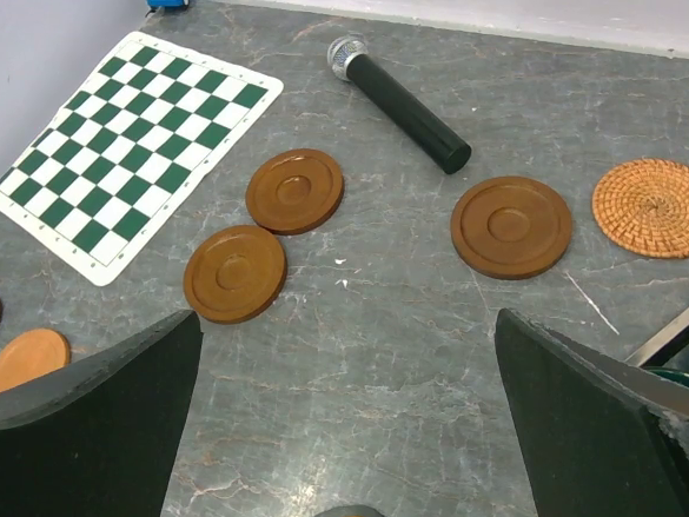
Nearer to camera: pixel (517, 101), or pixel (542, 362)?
pixel (542, 362)
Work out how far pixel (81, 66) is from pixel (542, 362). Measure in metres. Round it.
0.90
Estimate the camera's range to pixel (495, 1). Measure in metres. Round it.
0.61
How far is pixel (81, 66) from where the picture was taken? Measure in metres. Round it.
0.81
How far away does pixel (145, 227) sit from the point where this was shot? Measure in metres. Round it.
0.59
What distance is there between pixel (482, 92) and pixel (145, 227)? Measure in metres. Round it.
0.41
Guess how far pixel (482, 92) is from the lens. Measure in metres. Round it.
0.57
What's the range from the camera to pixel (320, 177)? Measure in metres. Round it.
0.55
